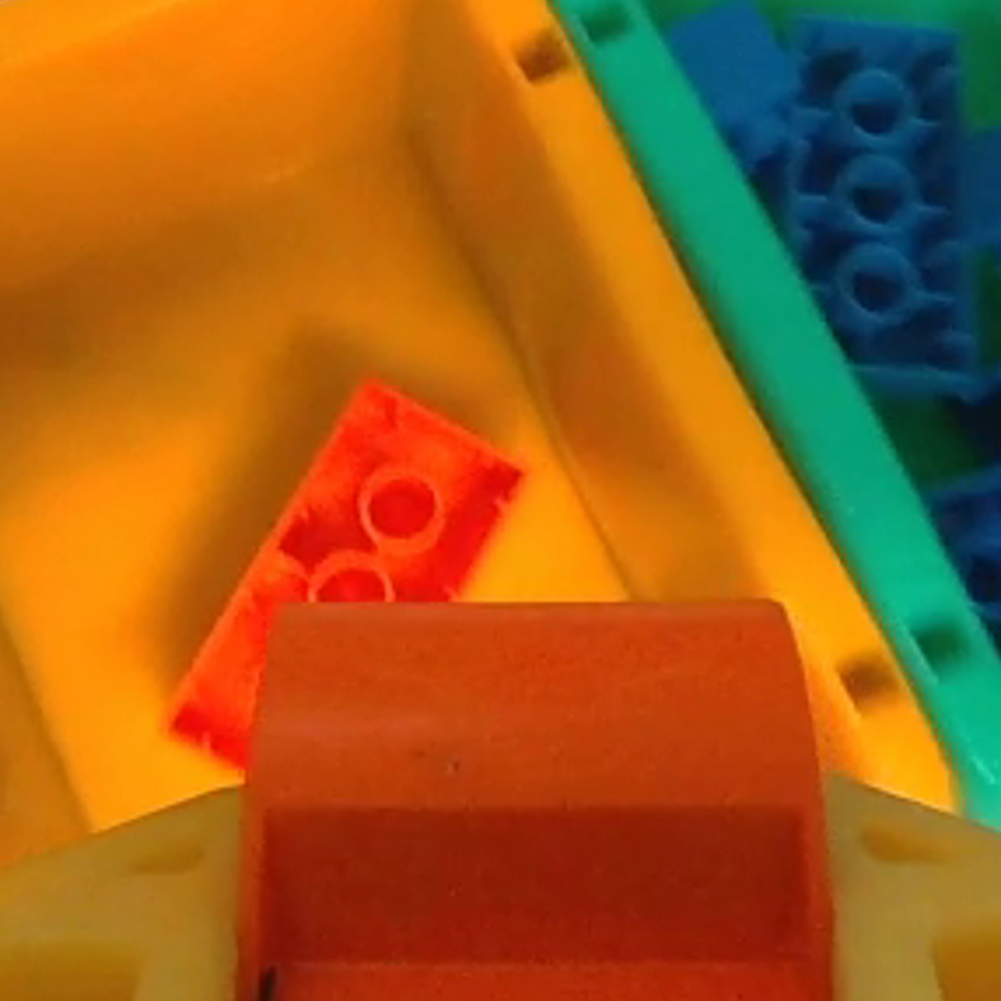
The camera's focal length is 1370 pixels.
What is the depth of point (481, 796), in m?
0.075
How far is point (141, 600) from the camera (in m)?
0.230
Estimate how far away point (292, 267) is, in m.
0.244
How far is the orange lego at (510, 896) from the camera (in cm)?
7.5
